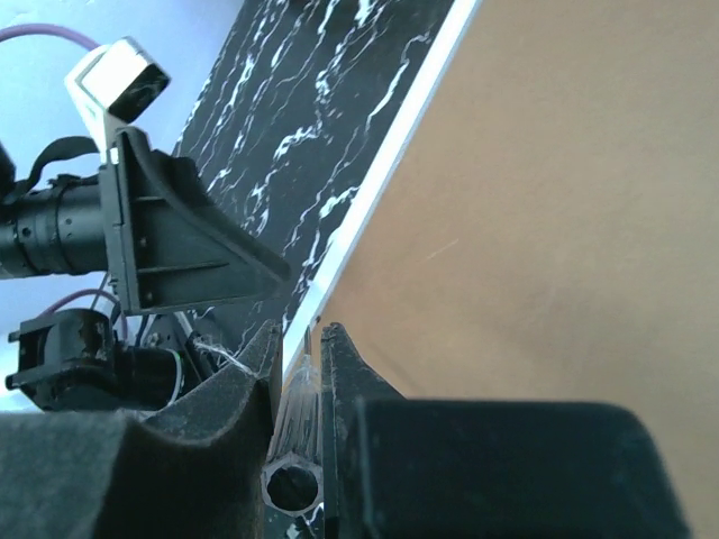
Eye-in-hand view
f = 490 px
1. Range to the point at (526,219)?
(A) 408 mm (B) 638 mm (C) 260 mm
C
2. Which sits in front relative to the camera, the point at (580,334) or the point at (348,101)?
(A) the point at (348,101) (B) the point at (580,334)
B
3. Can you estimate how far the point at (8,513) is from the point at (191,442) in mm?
17 mm
